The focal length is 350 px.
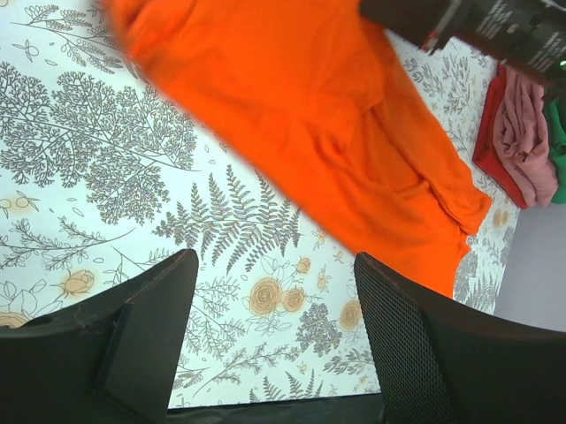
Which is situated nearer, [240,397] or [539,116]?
[240,397]

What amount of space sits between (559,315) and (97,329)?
0.894m

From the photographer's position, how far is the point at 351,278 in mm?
438

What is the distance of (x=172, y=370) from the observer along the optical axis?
0.388 ft

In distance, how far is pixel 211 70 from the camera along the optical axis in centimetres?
28.1

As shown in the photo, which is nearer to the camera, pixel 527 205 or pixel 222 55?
pixel 222 55

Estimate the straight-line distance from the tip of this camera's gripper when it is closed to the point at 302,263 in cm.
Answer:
23.9

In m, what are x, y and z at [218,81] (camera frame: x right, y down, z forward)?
(-0.047, -0.111, 0.286)

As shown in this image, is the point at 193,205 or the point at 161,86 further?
the point at 193,205

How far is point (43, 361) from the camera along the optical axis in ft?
0.174

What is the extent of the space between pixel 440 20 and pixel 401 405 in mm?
352

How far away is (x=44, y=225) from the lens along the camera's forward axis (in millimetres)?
234

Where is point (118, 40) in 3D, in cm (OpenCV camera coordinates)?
(-11.2, -12.5, 24.5)

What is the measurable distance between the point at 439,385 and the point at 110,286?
0.829ft

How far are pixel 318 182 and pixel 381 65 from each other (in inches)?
6.02

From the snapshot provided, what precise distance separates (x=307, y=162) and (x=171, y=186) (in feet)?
0.473

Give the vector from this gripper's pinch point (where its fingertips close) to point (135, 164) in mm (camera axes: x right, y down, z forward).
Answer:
(-106, -57, 115)

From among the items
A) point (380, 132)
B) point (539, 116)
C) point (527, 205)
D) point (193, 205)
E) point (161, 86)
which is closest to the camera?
point (161, 86)

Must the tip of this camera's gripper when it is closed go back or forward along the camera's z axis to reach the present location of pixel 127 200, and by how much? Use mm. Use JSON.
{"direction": "forward", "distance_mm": 115}

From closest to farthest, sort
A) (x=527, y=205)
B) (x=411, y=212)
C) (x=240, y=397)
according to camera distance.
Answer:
1. (x=240, y=397)
2. (x=411, y=212)
3. (x=527, y=205)

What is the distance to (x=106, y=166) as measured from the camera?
252 mm

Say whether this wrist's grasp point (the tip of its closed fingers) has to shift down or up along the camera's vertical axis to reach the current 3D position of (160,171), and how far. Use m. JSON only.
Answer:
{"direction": "up", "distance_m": 0.053}

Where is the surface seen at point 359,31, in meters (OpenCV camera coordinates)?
(0.089, -0.196, 0.366)

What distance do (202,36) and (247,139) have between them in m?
0.090

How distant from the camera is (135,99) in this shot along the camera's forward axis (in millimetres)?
258

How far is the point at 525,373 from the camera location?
5.0 centimetres

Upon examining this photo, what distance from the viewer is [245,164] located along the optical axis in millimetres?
322
